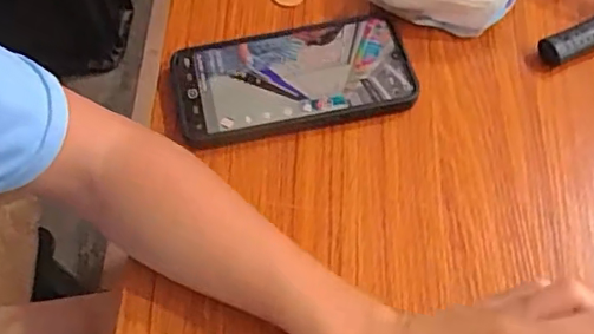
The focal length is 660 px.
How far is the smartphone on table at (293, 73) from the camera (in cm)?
45.9
